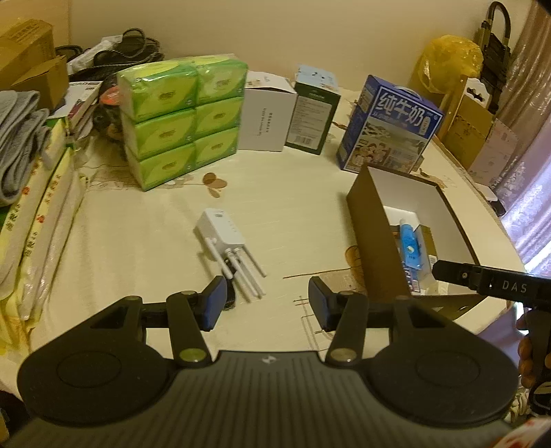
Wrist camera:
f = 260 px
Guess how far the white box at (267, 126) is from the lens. Maybe 64.7 centimeters.
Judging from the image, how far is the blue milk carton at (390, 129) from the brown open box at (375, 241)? The distance is about 34.6 centimeters.
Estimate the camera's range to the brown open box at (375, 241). About 46.3 centimeters from the camera.
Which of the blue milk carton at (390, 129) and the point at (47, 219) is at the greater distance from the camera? The blue milk carton at (390, 129) is farther.
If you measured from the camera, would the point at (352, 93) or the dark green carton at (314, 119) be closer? The dark green carton at (314, 119) is nearer the lens.
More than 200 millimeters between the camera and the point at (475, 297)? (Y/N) Y
